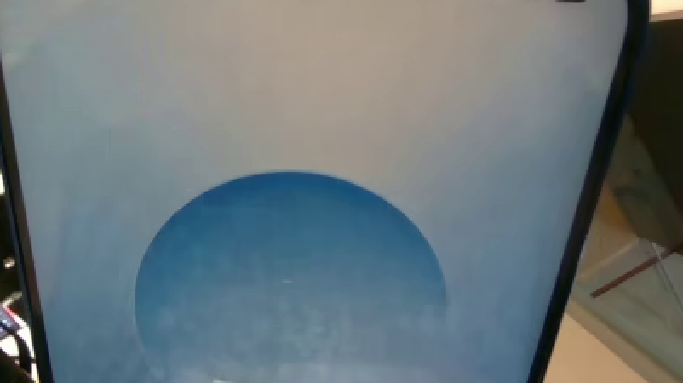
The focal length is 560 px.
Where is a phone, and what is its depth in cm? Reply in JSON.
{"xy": [307, 102], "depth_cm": 6.8}
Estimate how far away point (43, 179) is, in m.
0.073
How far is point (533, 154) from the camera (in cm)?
7.0
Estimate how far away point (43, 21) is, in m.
0.066
